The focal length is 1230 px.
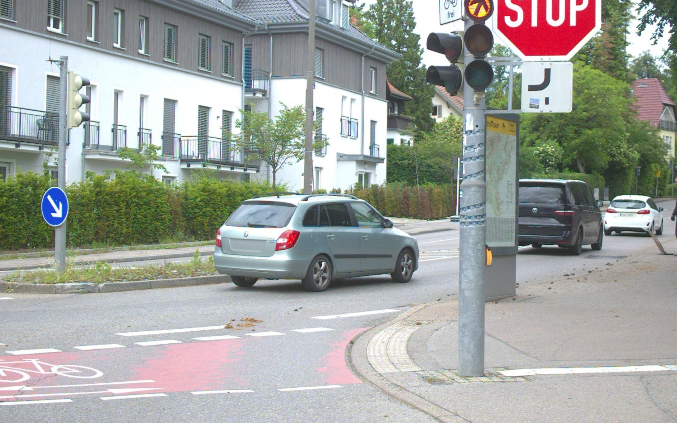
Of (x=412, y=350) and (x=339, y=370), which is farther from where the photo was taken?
(x=412, y=350)

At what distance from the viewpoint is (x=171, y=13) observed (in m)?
48.5

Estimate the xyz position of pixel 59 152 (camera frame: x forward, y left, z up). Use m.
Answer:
(40.31, 9.16, 1.94)

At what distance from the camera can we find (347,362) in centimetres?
1139

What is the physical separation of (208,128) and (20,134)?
12400 mm

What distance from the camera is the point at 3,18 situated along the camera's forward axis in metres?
39.1

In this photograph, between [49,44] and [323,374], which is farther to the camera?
[49,44]

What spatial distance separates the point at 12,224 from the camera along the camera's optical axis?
3119cm

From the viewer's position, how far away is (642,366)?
1093 centimetres

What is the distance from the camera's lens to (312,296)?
18140 millimetres

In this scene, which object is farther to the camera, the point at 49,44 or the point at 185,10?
the point at 185,10

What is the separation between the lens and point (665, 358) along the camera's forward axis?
11.4m

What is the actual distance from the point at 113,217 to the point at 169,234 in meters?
2.39

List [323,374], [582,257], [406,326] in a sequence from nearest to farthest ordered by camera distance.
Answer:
1. [323,374]
2. [406,326]
3. [582,257]

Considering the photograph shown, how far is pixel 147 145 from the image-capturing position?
154 feet

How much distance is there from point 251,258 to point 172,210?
18.2 metres

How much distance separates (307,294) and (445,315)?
3.77 m

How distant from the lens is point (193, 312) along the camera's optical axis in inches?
608

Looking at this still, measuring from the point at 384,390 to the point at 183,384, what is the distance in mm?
1621

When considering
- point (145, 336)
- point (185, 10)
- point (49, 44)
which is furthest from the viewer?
point (185, 10)

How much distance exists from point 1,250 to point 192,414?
23.8m

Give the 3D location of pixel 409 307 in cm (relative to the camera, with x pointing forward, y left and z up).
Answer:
(1673, -96, -129)

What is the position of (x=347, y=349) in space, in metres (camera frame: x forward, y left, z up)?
(12.40, -0.09, -1.38)
